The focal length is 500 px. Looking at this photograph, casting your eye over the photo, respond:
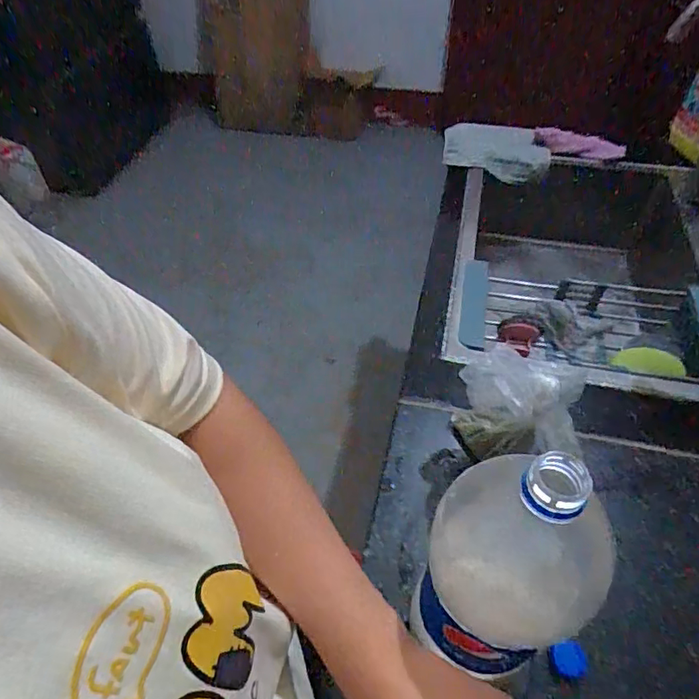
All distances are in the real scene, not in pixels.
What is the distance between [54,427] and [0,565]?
50 mm

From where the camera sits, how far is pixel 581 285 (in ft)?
2.666

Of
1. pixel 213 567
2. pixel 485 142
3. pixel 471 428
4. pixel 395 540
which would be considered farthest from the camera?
pixel 485 142

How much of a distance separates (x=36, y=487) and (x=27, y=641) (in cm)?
5.1

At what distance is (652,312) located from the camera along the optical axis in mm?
831

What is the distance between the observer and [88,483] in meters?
0.201

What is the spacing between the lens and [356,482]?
599mm

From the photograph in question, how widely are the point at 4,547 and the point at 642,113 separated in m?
1.144

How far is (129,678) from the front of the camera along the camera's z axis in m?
0.195

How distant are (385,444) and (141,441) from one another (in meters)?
0.432

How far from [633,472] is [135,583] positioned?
0.575 metres

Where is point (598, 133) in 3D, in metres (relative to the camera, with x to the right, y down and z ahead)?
(0.484, -0.420, 0.975)

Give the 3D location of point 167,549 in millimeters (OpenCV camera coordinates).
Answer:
(-79, 87, 218)

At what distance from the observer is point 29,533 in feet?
0.588

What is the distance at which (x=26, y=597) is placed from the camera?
0.174 metres

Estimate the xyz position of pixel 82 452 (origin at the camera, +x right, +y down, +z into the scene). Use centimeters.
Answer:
(-10.8, 4.2, 20.3)

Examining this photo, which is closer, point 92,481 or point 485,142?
point 92,481

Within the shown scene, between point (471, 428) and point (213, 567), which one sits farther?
point (471, 428)

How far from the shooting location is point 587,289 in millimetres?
813

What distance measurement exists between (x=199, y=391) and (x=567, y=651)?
41.9 centimetres

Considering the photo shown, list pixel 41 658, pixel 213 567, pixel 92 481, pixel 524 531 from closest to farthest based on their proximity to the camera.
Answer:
pixel 41 658 < pixel 92 481 < pixel 213 567 < pixel 524 531

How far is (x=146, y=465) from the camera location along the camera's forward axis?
0.226 m

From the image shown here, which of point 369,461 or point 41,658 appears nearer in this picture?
point 41,658
